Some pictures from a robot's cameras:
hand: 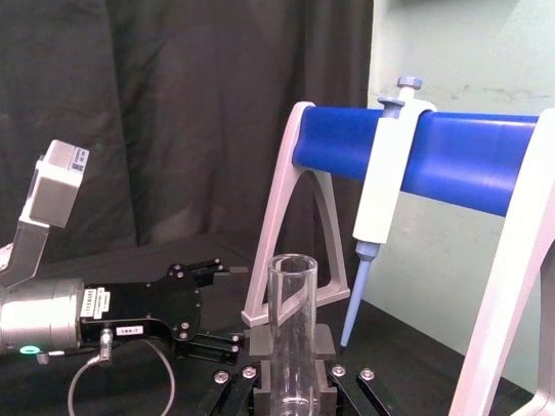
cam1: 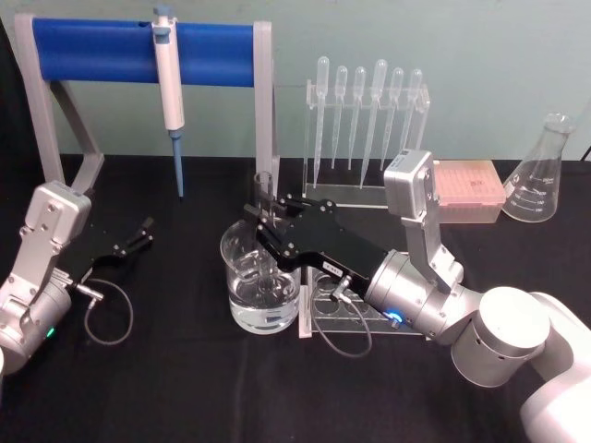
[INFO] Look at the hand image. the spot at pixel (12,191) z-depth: 62.8 centimeters
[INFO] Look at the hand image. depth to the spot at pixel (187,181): 79.1 centimeters
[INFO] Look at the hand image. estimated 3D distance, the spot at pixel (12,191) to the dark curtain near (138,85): 26.9 centimeters
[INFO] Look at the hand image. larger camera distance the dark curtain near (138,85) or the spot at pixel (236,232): the spot at pixel (236,232)
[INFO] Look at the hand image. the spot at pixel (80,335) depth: 31.2 centimeters
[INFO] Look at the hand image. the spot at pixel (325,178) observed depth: 51.8 centimeters
